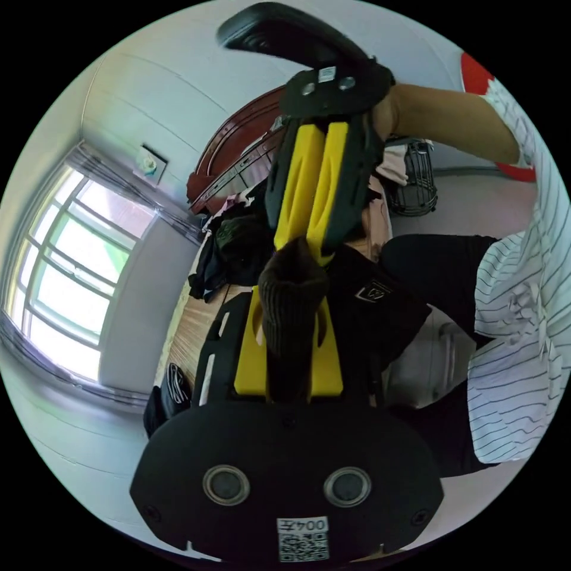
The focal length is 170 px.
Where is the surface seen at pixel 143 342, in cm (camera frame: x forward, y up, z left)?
(168.8, -70.5, 198.9)

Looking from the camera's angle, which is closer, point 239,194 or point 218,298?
point 218,298

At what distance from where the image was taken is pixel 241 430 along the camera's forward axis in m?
0.042

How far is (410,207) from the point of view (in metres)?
1.031

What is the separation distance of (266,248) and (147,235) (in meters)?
2.394

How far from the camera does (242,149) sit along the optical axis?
123.7 cm

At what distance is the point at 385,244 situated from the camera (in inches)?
19.73

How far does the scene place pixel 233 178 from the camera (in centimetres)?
142.9

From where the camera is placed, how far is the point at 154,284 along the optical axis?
1977 millimetres

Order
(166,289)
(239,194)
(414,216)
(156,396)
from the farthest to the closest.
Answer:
(166,289), (239,194), (414,216), (156,396)

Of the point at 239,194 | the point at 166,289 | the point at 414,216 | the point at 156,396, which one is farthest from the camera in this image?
the point at 166,289

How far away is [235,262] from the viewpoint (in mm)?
933

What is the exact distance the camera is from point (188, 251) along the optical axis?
2.463 metres

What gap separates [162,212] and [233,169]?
1622mm

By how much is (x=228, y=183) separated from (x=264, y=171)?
48.7 cm

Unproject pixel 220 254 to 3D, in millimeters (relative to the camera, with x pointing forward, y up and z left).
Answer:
(955, 220, 415)

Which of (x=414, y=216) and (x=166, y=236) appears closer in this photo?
(x=414, y=216)

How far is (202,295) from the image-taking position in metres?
1.132

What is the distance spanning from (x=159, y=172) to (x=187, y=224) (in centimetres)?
99.5

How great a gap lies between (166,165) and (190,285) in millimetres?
1816

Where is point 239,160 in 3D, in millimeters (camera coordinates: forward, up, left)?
(1247, 1230, 467)

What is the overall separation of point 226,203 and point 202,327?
120.8 centimetres

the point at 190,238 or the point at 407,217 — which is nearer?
the point at 407,217
